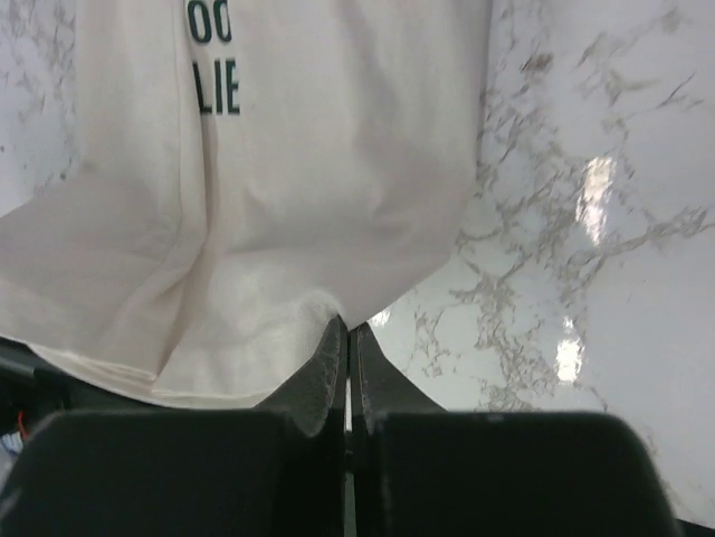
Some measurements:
**How far is pixel x=70, y=185 from where the picture was taken? (in cm) Round it.**
28 centimetres

**What's the distance to pixel x=318, y=163 from the camera position? (in cm) Round it.**
23 centimetres

**Please compare pixel x=621, y=279 and pixel x=117, y=50 and say which is nearer to the camera.**
Pixel x=621, y=279

**how far away is pixel x=296, y=58 from the camera in this shot
(in cm) Round it.**
22 centimetres

**How far do you reckon pixel x=91, y=356 is from pixel x=318, y=163? (in cm) Round it.**
15 centimetres

**what is distance of pixel x=91, y=356 to the camera
(in cm) Round it.**
22 centimetres

